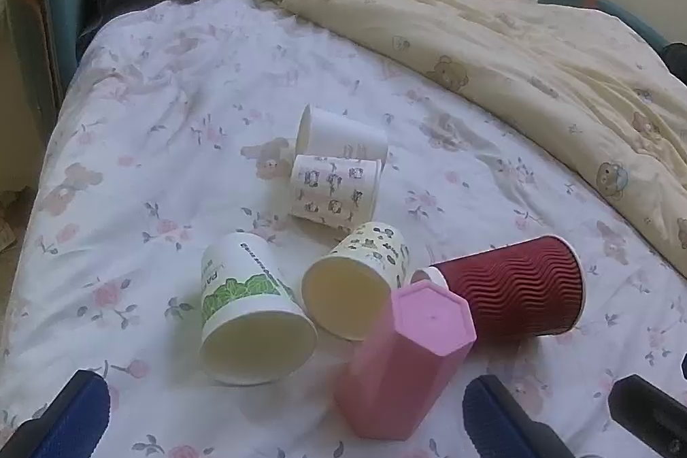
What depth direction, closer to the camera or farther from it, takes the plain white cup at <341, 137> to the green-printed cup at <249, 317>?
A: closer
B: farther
A

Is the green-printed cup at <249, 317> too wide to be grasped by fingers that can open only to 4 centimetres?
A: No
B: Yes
B

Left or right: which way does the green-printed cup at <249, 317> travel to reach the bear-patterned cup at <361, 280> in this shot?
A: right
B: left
A

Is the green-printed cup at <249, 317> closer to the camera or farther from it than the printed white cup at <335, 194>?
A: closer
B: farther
A

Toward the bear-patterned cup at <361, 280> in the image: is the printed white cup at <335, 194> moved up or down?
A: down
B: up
A

